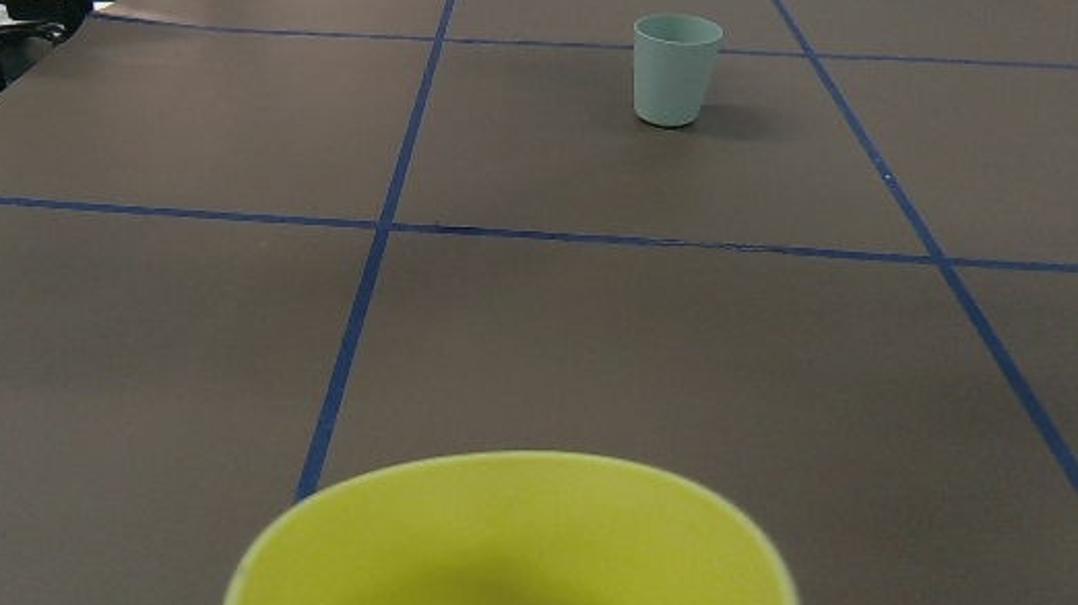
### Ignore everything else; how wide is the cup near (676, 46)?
2.6 in.

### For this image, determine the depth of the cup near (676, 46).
32.3 in.

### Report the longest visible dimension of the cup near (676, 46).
4.1 in.

